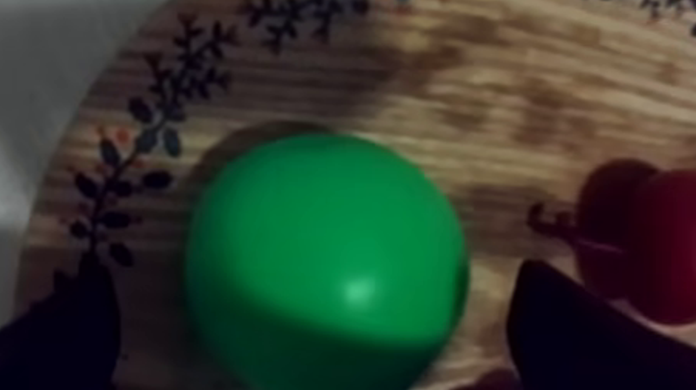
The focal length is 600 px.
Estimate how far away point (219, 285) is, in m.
0.126
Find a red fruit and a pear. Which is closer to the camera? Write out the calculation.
Red fruit: at (678, 242), depth ~ 14.6 cm
Pear: at (323, 250), depth ~ 11.8 cm
Depths: 11.8 < 14.6
Closer: pear
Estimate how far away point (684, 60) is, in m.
0.180
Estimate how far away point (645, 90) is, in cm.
18.1
